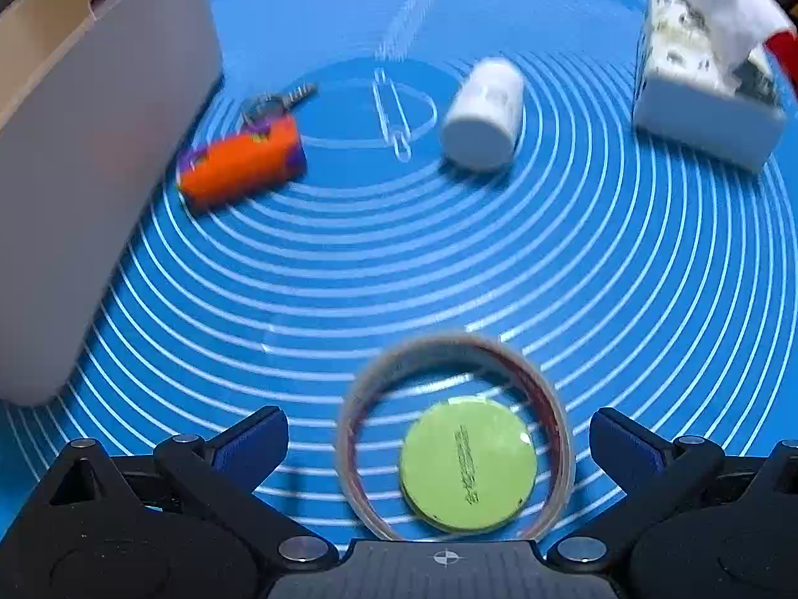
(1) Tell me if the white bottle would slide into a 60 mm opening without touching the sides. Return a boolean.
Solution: True
